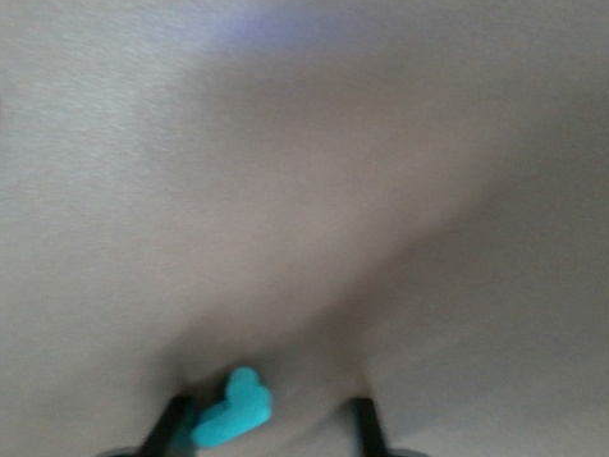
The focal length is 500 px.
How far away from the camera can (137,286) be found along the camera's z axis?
0.142m

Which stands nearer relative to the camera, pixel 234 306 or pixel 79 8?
pixel 79 8

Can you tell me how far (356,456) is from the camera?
0.147 metres

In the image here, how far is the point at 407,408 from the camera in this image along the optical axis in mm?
152

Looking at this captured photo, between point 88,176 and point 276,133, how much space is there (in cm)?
5.2

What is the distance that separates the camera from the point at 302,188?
0.133 meters

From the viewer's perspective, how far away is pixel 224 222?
5.36 inches

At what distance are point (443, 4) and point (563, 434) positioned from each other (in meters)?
0.134

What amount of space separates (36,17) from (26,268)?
67mm

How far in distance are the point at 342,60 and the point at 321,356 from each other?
83 mm

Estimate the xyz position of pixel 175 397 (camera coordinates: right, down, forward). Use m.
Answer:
(-0.040, 0.052, 0.151)

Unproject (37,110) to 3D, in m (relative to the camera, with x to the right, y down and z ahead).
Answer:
(-0.069, -0.030, 0.129)

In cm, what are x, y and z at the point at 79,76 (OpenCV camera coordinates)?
(-5.7, -3.8, 12.6)

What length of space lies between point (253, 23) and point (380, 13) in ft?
0.101

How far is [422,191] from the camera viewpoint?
0.133 meters

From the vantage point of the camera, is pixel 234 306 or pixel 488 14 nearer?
pixel 488 14

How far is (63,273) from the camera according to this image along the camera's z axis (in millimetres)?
141

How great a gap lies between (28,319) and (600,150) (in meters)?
0.167

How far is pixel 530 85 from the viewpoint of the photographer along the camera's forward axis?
12.5 centimetres

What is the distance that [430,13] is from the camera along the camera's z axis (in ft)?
0.397
